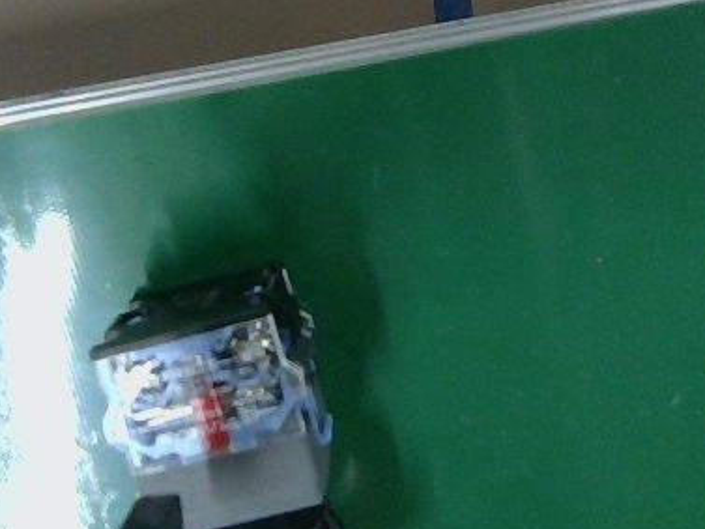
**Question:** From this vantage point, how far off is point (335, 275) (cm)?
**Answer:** Around 18.0 centimeters.

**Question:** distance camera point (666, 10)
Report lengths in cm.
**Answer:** Around 16.1 centimeters.

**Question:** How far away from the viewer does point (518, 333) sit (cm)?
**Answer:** Around 18.4 centimeters.

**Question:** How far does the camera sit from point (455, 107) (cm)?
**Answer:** Around 16.8 centimeters.

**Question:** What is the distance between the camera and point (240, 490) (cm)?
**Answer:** Around 16.9 centimeters.

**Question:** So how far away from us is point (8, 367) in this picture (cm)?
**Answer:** Around 18.6 centimeters.

